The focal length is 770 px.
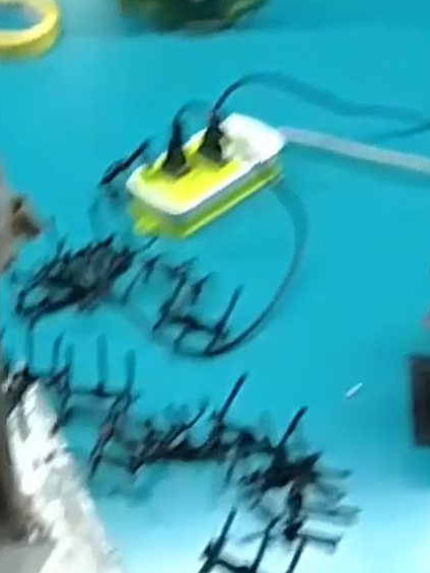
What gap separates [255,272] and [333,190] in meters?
0.153

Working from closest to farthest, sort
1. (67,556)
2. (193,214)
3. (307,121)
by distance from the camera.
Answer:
(67,556), (193,214), (307,121)

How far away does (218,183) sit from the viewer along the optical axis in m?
0.604

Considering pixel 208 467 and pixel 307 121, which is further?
pixel 307 121

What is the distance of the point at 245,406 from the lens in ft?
1.503

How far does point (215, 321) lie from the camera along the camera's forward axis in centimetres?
53.2

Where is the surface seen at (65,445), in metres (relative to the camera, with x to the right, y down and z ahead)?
(-0.088, 0.094, 0.442)

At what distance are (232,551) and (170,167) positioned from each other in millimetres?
310

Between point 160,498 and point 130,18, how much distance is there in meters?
0.586

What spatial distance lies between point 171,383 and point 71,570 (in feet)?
0.469

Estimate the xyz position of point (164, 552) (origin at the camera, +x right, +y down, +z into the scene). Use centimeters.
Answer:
(-2.8, 14.9, 41.9)

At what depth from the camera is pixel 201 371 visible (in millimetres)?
503

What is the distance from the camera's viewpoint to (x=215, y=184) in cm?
60.5

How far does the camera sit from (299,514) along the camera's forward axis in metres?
0.437

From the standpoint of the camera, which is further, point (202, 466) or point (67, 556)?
point (202, 466)

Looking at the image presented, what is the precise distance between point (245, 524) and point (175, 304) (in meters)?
0.174

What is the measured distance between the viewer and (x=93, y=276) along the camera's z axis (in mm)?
547

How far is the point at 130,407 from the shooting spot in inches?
18.09

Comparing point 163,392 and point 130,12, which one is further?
point 130,12

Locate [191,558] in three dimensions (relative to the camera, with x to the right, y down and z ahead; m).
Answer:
(-0.013, 0.152, 0.418)

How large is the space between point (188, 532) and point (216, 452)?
0.053m

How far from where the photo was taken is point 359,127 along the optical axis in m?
0.705

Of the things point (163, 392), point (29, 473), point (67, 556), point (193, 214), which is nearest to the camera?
point (67, 556)
